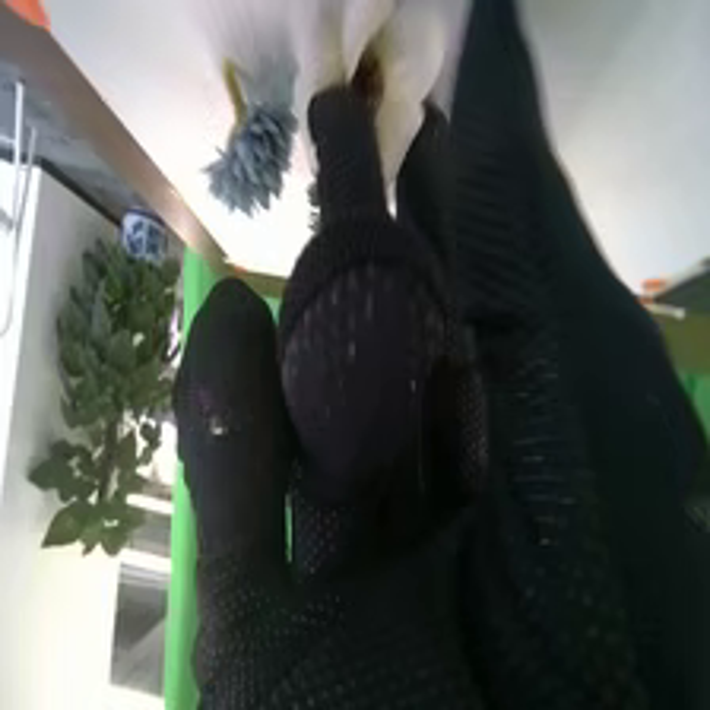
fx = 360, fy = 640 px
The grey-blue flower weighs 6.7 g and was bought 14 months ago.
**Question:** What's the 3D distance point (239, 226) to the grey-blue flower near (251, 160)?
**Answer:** Approximately 12.7 cm

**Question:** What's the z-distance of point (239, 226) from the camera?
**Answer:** Approximately 23.9 cm

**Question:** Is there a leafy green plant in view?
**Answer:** Yes, on the left.

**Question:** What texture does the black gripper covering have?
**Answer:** It has a knitted-looking surface covered in small dots and ridges.

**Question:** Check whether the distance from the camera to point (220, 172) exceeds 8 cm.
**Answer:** Yes

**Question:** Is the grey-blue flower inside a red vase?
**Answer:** No, it isn't.

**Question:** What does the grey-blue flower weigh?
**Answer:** 6.7 g

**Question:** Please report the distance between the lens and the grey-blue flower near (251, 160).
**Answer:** Approximately 12.0 cm

